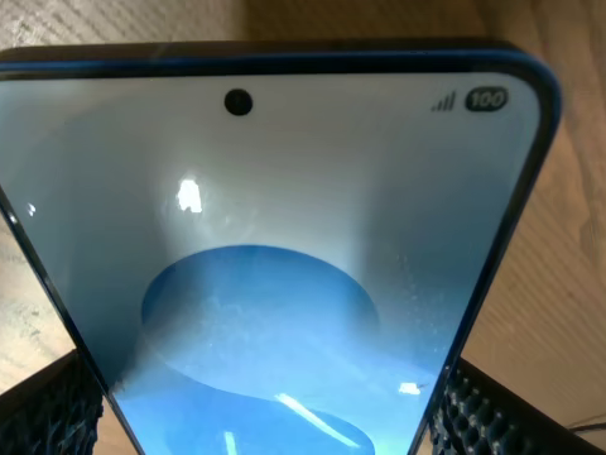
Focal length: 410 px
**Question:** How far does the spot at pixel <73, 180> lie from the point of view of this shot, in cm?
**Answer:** approx. 5.8 cm

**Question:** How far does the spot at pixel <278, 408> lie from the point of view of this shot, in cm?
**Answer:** approx. 9.2 cm

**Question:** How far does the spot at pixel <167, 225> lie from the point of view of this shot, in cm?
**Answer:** approx. 6.3 cm

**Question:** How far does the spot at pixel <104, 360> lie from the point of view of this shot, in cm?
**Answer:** approx. 8.3 cm

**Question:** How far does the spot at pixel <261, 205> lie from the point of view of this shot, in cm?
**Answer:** approx. 6.1 cm

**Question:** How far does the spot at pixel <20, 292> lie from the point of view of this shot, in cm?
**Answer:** approx. 18.4 cm

